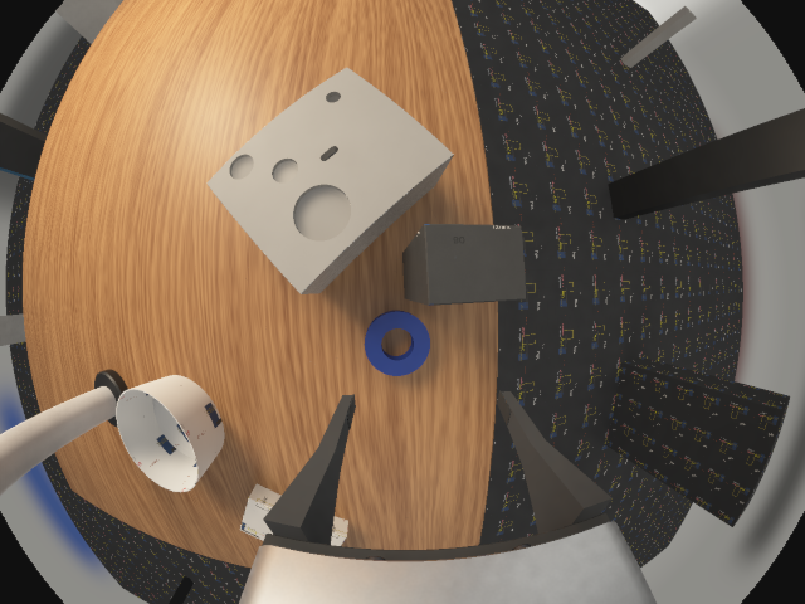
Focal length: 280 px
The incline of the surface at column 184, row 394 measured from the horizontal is 86°.
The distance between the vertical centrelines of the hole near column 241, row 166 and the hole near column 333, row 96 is 4.0 inches.
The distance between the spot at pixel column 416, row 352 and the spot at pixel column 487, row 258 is 5.6 inches.
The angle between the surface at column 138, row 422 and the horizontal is 86°.
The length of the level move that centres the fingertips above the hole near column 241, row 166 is 8.4 inches.
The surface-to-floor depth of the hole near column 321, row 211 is 0.2 inches.
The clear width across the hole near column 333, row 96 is 0.5 inches.
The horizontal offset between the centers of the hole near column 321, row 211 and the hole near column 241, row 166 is 3.5 inches.
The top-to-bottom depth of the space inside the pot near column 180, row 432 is 2.8 inches.
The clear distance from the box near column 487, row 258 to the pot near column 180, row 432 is 10.2 inches.
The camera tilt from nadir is 6°.
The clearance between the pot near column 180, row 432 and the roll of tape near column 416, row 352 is 8.0 inches.
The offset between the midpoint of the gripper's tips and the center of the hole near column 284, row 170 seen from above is 7.1 inches.
